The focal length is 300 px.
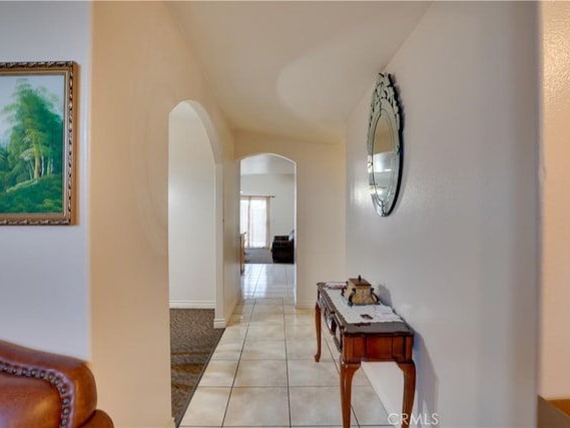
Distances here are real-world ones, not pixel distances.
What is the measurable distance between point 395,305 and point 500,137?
1.18 m

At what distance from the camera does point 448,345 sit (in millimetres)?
1265

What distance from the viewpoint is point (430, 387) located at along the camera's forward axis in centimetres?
142

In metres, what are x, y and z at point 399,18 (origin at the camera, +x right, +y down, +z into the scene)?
(0.59, -1.01, 1.54)

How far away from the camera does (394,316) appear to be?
1.73m

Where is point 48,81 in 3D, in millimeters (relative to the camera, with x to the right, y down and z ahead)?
(-759, -424, 943)

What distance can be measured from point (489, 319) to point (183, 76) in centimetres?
197

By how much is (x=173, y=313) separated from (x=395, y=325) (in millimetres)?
3185

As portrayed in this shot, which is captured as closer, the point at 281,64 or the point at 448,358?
the point at 448,358

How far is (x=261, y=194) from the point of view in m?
12.0

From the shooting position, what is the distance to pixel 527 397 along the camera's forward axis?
2.93ft

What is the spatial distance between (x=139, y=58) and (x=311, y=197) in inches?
123

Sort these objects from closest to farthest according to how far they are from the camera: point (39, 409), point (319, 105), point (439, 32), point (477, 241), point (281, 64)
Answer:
point (39, 409) → point (477, 241) → point (439, 32) → point (281, 64) → point (319, 105)

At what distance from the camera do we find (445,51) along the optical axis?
132 cm

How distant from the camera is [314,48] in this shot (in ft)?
6.08

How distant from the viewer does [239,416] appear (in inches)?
75.1

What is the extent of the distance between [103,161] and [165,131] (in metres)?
0.62

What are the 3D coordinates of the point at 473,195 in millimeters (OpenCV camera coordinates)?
(711, -68, 1118)

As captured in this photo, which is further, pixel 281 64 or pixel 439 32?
pixel 281 64

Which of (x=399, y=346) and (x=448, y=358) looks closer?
(x=448, y=358)

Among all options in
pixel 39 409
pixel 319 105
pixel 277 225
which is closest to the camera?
pixel 39 409

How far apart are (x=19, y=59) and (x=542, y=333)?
1.81 metres

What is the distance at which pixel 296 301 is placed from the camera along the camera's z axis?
4.20 m
